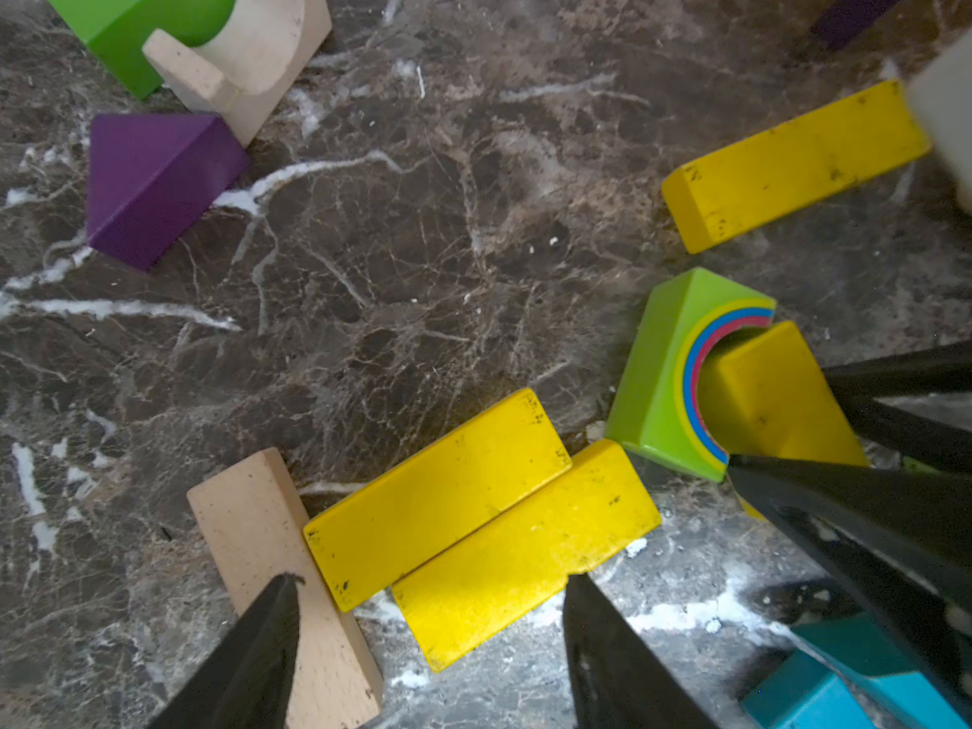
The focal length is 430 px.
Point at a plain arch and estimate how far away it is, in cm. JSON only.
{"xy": [247, 48], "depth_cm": 16.1}
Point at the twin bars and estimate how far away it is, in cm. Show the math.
Pixel: (439, 500)
Opposite edges: (320, 571), (552, 427)
Apparent size = √((552 - 320)² + (571 - 427)²) = 273 px
True size ≈ 8.9 cm
Depth = focal length × true size / apparent size = 430 × 8.9 / 273 = 14.0 cm
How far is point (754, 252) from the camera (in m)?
0.17
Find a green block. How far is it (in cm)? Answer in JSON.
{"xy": [133, 23], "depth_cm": 14.6}
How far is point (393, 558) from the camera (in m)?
0.14
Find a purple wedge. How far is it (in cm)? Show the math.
Pixel: (155, 189)
Opposite edges: (165, 251), (169, 113)
Apparent size = √((169 - 165)² + (251 - 113)²) = 138 px
True size ≈ 4.6 cm
Depth = focal length × true size / apparent size = 430 × 4.6 / 138 = 14.3 cm
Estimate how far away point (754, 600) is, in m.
0.16
